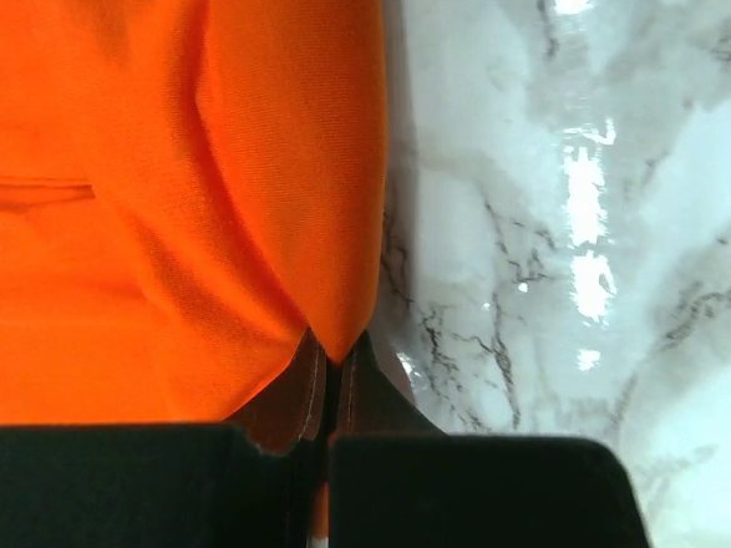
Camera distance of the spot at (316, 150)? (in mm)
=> about 121 mm
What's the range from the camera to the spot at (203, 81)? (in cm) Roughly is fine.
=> about 13 cm
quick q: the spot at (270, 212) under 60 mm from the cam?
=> no
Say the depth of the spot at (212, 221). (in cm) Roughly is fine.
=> about 14 cm
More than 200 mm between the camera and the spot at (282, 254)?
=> no
